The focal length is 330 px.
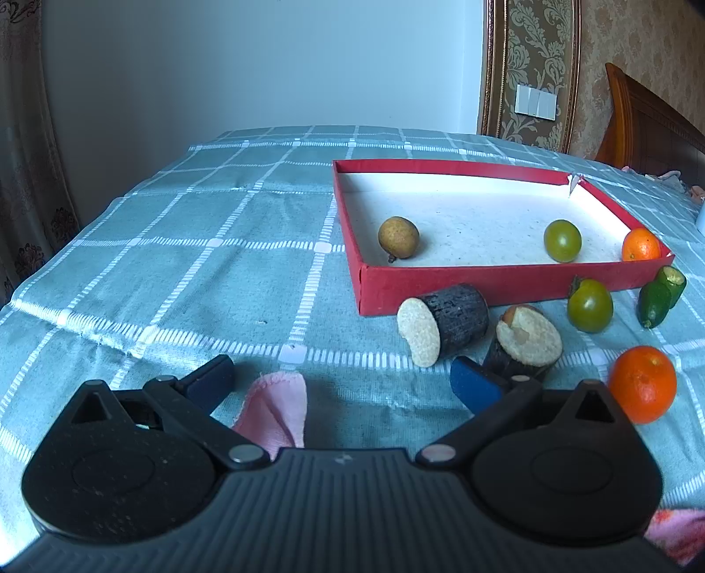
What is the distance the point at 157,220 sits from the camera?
285 millimetres

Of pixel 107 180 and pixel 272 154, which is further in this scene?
pixel 107 180

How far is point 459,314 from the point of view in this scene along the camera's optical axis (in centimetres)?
14.0

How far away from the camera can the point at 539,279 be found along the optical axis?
0.561ft

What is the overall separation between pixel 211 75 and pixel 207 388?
0.807 m

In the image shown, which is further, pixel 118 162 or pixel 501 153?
pixel 118 162

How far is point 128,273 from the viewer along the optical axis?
0.213 m

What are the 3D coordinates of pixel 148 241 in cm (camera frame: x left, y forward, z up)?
(17.1, 25.1, 3.4)

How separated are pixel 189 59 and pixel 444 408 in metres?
0.868

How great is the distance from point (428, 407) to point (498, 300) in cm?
8.4

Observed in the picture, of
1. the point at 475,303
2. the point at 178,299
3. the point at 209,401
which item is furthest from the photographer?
the point at 178,299

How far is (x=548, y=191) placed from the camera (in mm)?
330

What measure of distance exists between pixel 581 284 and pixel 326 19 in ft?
2.626

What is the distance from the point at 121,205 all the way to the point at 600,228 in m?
0.552

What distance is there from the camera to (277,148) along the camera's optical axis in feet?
1.544

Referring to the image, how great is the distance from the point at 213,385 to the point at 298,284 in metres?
0.101

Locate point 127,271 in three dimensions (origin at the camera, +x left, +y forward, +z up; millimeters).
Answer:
(166, 214, 6)

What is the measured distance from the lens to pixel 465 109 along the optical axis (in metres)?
0.788

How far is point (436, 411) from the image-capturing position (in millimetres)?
132

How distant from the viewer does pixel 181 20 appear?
53.7 cm

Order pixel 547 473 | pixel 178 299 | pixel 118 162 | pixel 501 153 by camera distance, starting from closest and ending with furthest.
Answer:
pixel 547 473, pixel 178 299, pixel 501 153, pixel 118 162

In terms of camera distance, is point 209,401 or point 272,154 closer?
point 209,401

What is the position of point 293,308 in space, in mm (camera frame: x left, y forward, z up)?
(29, 188, -17)
